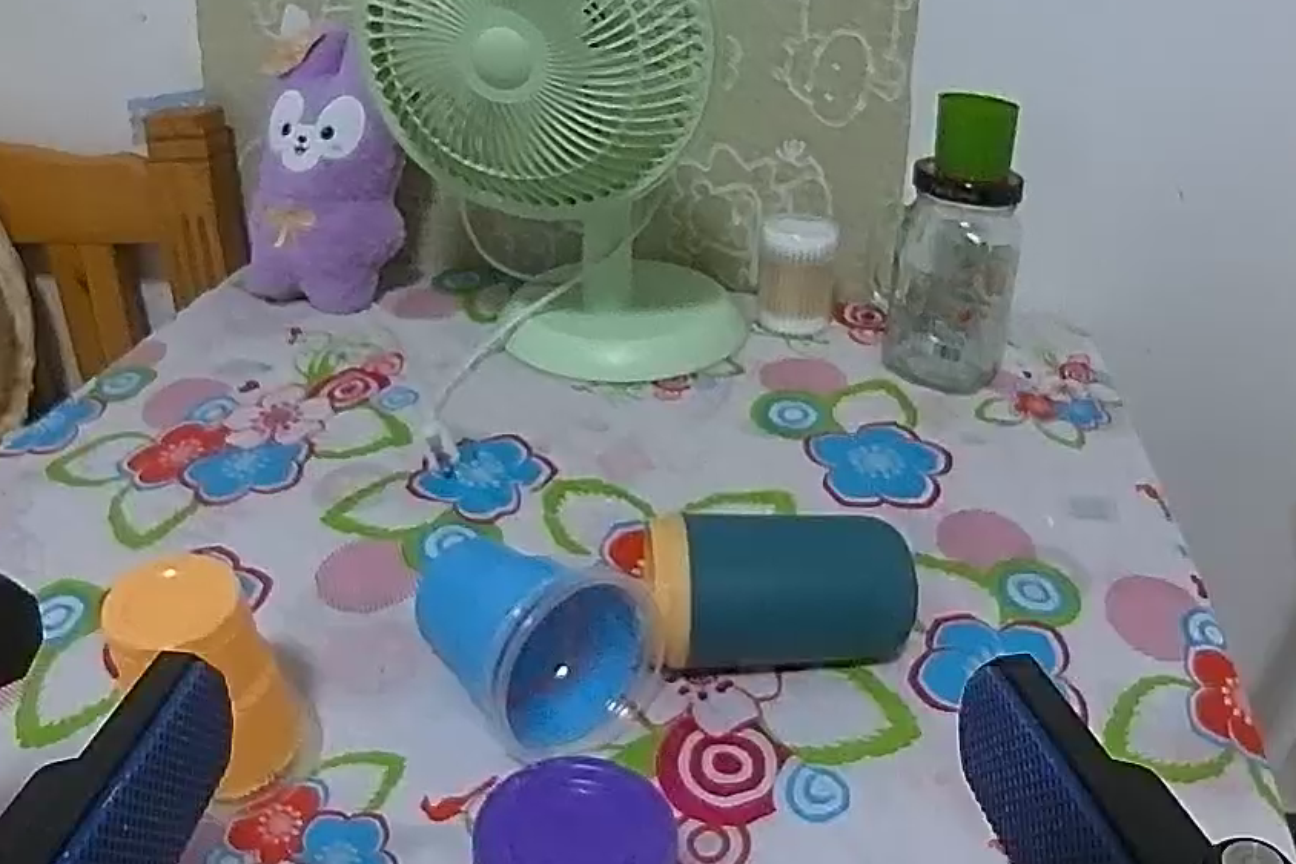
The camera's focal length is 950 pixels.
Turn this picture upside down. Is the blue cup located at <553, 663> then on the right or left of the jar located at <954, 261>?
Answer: Right
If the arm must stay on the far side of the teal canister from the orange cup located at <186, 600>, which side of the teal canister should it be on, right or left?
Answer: Right
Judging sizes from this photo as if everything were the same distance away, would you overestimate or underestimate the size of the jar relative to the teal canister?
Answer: Underestimate
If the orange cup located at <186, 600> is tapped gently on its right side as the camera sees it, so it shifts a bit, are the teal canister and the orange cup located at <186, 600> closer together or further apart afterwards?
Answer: Further apart
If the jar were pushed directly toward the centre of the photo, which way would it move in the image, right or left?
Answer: Left
